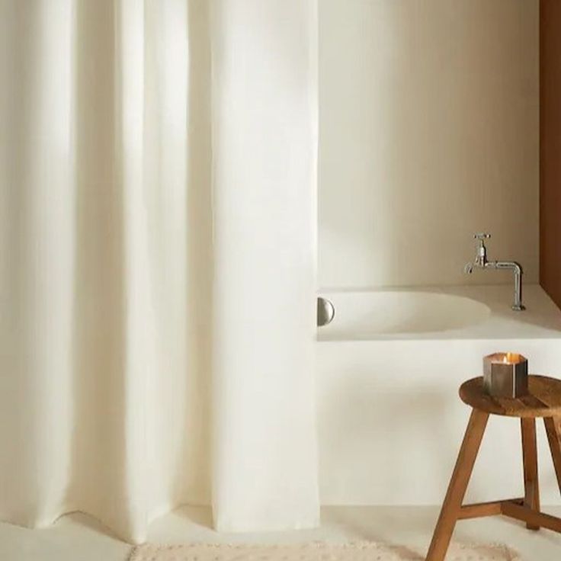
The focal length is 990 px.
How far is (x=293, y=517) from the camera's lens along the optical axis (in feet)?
8.98

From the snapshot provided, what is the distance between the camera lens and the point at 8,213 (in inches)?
106

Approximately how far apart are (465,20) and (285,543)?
6.44 ft

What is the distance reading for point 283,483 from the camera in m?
2.73

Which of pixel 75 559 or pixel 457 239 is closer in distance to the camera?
pixel 75 559

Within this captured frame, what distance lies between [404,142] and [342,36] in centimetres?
44

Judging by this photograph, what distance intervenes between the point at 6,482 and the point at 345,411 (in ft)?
3.21

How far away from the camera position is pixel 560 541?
2615 mm

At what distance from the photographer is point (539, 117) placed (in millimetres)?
3541

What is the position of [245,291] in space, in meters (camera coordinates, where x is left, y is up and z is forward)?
(0.09, -0.03, 2.62)

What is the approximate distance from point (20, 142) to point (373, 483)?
4.49 ft

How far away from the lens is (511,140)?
11.7 feet

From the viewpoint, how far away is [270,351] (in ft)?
8.73

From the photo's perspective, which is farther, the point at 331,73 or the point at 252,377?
the point at 331,73

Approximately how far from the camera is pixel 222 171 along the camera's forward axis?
2.60 m

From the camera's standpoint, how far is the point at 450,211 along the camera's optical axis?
361 centimetres

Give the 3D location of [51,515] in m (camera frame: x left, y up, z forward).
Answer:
(0.65, -0.66, 2.79)

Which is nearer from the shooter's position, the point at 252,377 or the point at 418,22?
the point at 252,377

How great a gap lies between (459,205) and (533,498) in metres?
1.32

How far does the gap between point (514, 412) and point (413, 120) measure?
154 cm

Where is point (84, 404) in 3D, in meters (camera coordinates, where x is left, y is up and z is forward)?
(0.55, -0.35, 2.80)
